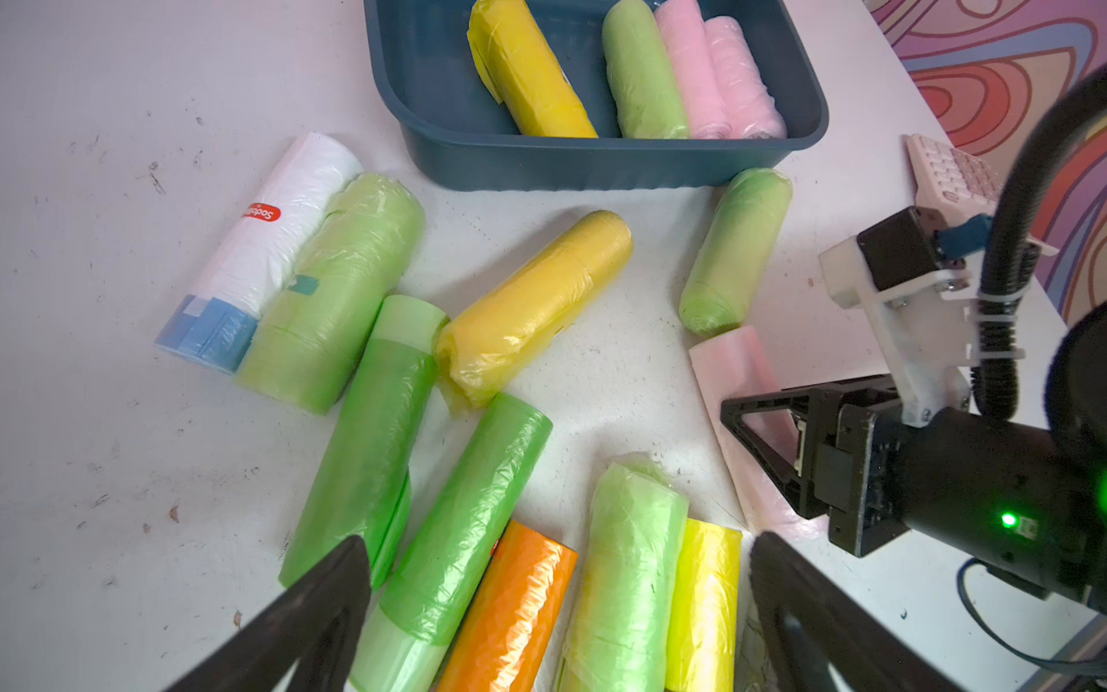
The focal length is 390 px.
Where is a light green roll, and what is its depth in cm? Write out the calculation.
Position in the image: (720, 289)
Edges: (704, 239), (765, 264)
Span in pixels = sqrt((765 - 704)^2 + (264 - 239)^2) = 66 px
True span ≈ 4.8 cm
Distance from the camera = focal length * true span / span in pixels = 390 * 4.8 / 66 = 28.4 cm
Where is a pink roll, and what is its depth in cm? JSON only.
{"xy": [755, 119], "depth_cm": 33.9}
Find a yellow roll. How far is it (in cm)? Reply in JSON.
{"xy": [524, 80], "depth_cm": 29.3}
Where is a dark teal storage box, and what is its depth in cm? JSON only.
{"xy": [470, 150], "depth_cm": 24.0}
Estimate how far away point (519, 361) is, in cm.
23.3
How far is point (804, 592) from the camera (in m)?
0.074
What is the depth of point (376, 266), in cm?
22.8
